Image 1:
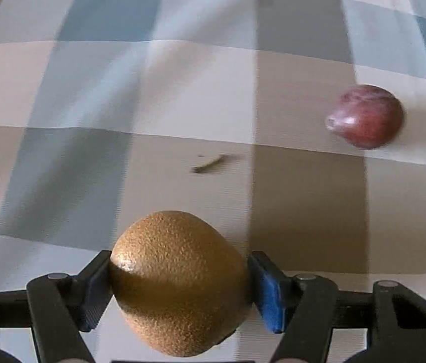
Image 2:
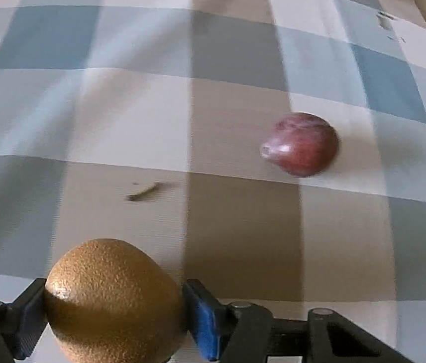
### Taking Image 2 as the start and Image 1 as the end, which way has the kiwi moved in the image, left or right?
Right

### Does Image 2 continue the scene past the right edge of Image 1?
Yes

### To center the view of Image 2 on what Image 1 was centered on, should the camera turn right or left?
Left

